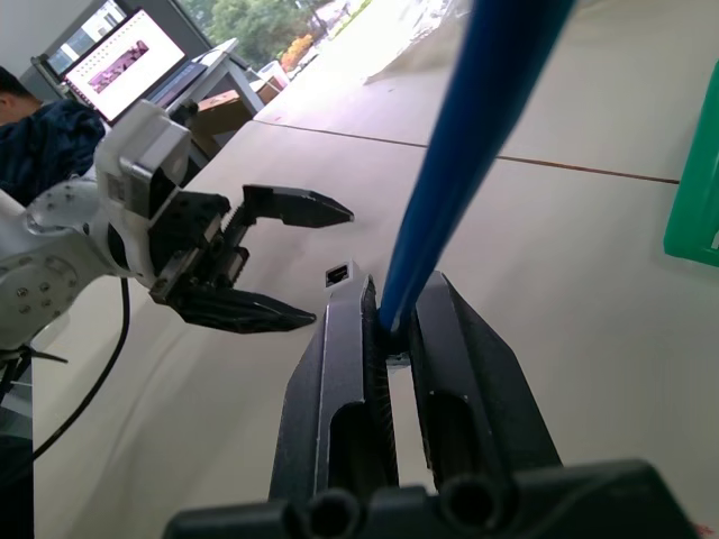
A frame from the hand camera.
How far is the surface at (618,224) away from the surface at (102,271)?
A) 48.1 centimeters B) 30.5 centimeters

B) 30.5 centimeters

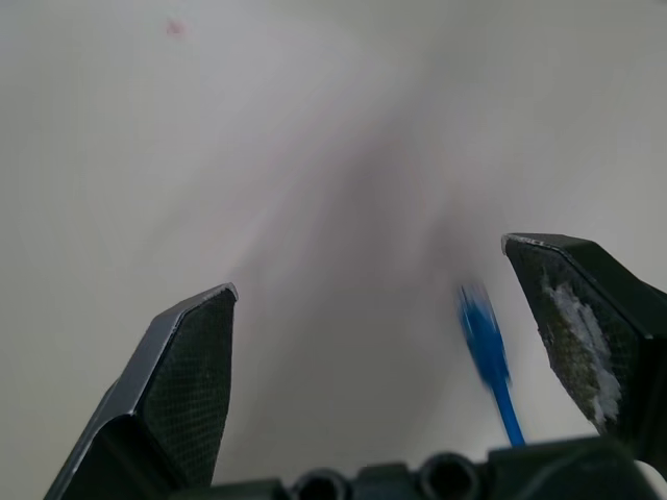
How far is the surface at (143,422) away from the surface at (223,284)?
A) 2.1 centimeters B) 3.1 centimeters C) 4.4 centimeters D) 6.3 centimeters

C) 4.4 centimeters

